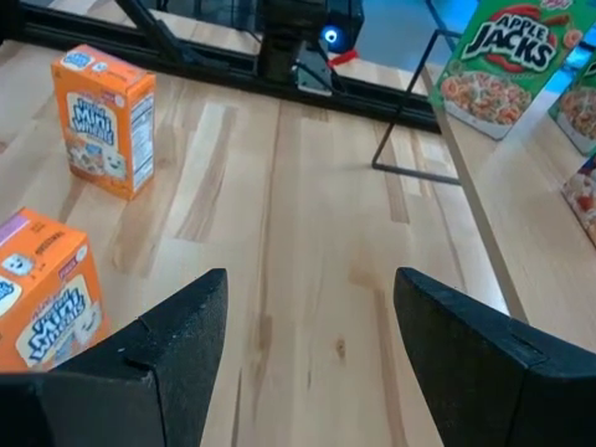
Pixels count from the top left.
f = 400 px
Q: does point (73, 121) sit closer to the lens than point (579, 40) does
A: nope
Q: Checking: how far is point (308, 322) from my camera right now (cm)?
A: approx. 36 centimetres
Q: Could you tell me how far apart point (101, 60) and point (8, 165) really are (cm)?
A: approx. 16 centimetres
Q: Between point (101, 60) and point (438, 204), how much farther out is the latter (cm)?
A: approx. 19 centimetres
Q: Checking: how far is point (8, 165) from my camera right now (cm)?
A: approx. 39 centimetres
